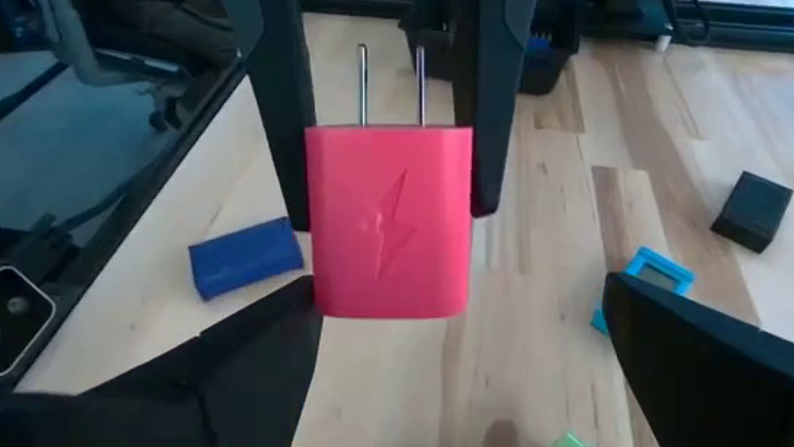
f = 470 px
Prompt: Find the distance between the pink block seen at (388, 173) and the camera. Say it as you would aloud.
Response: Nine centimetres

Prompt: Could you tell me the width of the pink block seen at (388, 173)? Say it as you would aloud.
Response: Three centimetres

